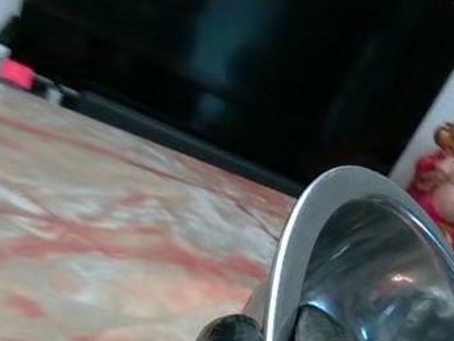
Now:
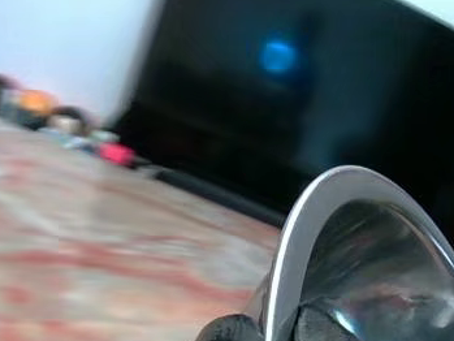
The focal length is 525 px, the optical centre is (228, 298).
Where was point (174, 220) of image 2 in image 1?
[130, 172]
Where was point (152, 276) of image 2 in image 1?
[144, 254]
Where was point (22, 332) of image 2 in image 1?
out of view
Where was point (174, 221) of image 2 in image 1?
[131, 174]
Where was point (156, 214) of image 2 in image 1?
[110, 166]
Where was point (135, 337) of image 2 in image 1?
[161, 340]
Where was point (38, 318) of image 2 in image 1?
[57, 333]
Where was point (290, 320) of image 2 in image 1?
on the gripper
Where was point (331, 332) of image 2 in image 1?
on the gripper
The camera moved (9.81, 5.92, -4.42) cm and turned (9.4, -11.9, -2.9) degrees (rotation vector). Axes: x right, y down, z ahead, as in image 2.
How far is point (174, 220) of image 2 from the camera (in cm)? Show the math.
Same point in image 1: (130, 172)
Lens distortion: small
Corrected for the turn = (130, 172) rotated by (-9.4, 11.9, 2.9) degrees = (245, 260)
Shift in x = 245 − 174 = 71 px
Pixels from centre = 245 − 228 = 17 px
Depth = (focal length × move right − pixels from centre × move ahead) ÷ shift = (525 × 9.81 − 17 × (-4.42)) ÷ 71 = (5150.25 − (-75.14)) ÷ 71 = 5225.39 ÷ 71 = 73.6 cm
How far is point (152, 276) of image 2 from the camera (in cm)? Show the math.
Same point in image 1: (144, 254)
Lens distortion: small
Corrected for the turn = (144, 254) rotated by (-9.4, 11.9, 2.9) degrees = (254, 339)
Shift in x = 254 − 152 = 102 px
Pixels from centre = 254 − 228 = 26 px
Depth = (focal length × move right − pixels from centre × move ahead) ÷ shift = (525 × 9.81 − 26 × (-4.42)) ÷ 102 = (5150.25 − (-114.92)) ÷ 102 = 5265.17 ÷ 102 = 51.6 cm
